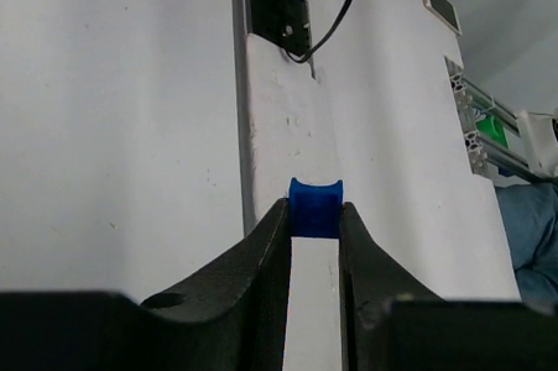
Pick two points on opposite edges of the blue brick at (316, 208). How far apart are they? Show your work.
Real span ≈ 1.5 cm
Endpoints: (290, 207), (341, 210)
Apparent span = √((341 − 290)² + (210 − 207)²) = 51 px
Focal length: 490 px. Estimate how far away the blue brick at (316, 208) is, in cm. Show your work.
Distance = focal length × real span ÷ apparent span = 490 × 1.5 ÷ 51 = 14.4 cm
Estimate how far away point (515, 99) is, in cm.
140.6
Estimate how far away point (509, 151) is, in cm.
103.7
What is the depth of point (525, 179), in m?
1.13
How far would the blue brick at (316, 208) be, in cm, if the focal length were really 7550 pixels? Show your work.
Distance = focal length × real span ÷ apparent span = 7550 × 1.5 ÷ 51 = 222.1 cm
